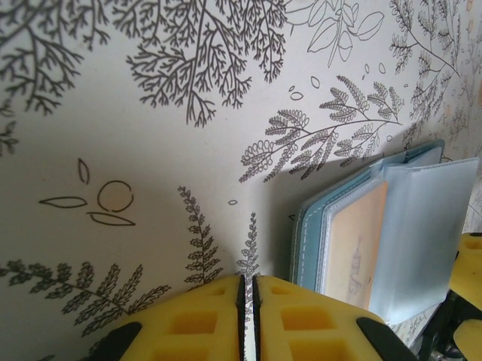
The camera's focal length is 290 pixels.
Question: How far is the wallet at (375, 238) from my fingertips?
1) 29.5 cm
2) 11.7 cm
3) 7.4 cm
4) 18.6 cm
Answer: 3) 7.4 cm

